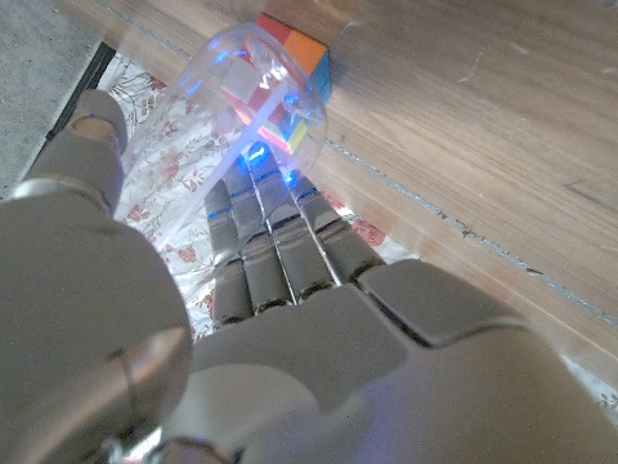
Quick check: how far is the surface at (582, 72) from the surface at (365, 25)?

81 mm

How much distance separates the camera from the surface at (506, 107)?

139 mm

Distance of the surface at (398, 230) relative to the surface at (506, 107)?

329 mm

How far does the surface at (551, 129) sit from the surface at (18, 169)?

1049 mm

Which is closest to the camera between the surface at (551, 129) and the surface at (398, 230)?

the surface at (551, 129)

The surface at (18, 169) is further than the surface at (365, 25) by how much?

535 mm

